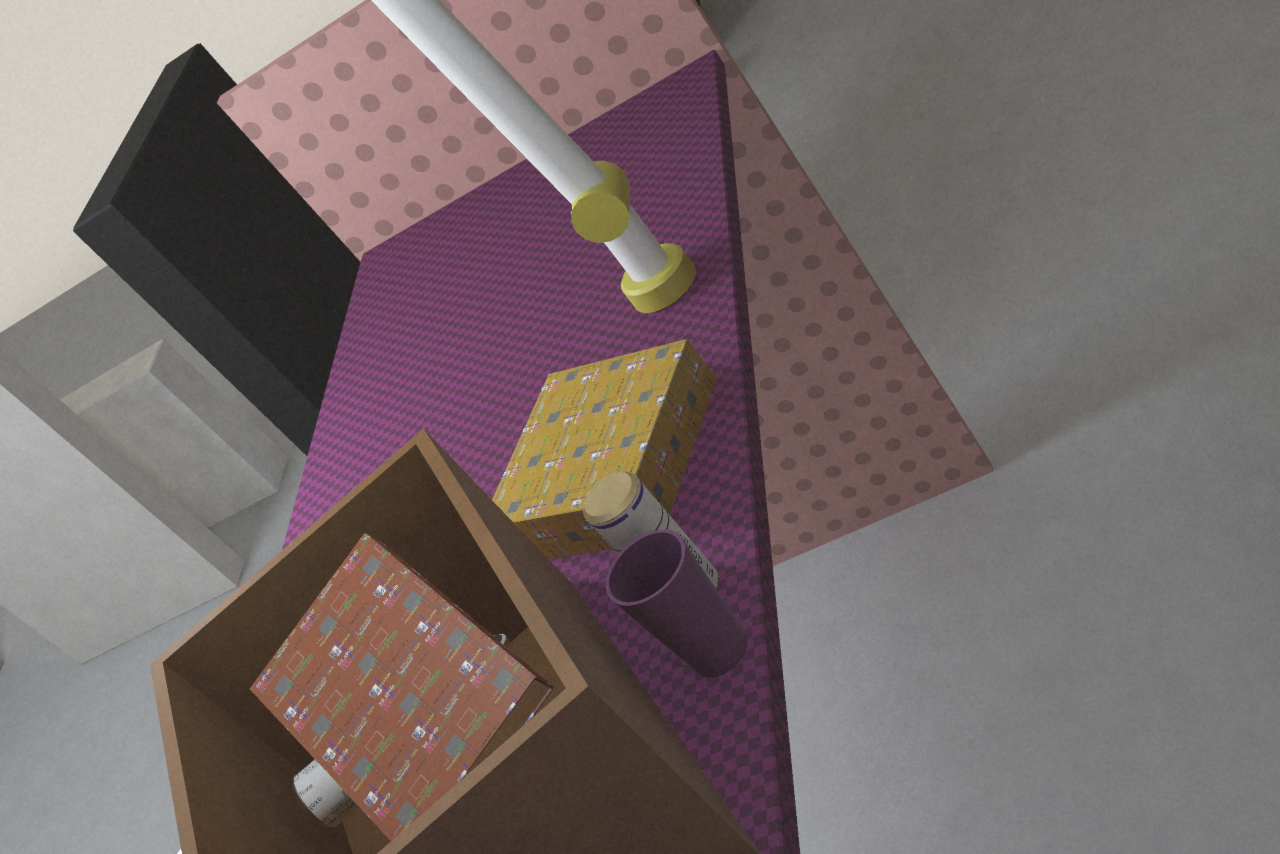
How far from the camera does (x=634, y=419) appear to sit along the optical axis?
4.394 ft

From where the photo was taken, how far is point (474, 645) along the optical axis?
99.4 centimetres

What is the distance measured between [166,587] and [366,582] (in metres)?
2.789

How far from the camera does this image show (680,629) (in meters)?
1.091

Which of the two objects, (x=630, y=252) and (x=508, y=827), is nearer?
(x=508, y=827)

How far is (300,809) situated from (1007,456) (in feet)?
5.120

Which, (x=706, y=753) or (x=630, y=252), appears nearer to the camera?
(x=706, y=753)

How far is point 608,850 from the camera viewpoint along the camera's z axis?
3.049ft

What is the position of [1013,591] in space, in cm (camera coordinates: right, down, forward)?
(58.2, 25.7, 224.0)

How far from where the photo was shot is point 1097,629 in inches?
82.84

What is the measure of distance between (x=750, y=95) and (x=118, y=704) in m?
2.451

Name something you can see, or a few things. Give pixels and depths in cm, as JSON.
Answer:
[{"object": "cup", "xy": [678, 603], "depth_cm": 107.6}]

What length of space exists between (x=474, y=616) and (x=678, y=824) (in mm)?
393

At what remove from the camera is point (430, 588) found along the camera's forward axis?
103.7 centimetres

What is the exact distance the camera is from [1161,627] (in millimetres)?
2046

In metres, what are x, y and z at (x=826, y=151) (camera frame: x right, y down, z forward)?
(0.451, -0.667, 3.477)

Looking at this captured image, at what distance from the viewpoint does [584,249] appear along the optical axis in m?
1.763
